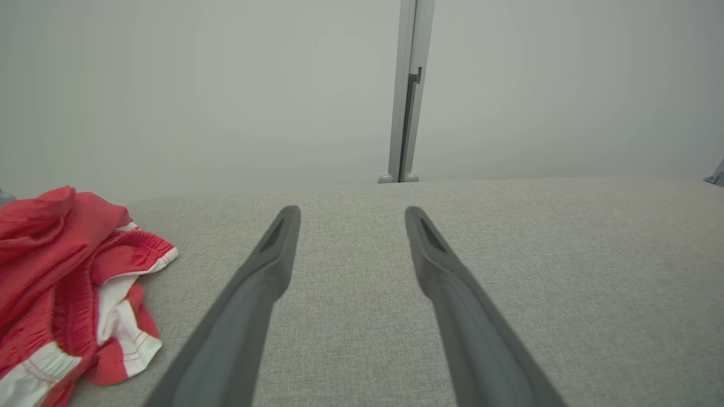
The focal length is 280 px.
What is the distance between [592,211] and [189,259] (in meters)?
0.49

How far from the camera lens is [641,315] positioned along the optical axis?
0.22m

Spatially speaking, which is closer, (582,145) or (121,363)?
(121,363)

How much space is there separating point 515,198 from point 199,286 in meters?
0.40

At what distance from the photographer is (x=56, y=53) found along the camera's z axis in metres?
0.51

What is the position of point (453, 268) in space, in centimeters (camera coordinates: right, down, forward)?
(2.5, 2.0, 7.6)

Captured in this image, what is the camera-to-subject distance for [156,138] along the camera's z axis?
24.21 inches

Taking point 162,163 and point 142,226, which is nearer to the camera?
point 142,226

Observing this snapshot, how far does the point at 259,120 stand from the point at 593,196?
63.5 cm

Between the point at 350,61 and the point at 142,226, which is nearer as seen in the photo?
the point at 142,226

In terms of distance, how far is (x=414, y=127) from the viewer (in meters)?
0.67

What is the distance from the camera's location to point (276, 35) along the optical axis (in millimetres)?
542

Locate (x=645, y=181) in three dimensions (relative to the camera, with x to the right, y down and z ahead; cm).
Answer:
(49.4, -2.5, 46.0)

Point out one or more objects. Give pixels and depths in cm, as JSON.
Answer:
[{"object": "garment", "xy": [62, 283], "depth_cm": 19.6}]

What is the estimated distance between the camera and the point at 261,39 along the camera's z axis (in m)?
0.54

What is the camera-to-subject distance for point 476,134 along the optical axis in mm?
693

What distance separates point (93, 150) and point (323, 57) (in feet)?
1.86

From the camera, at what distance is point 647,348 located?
195 mm
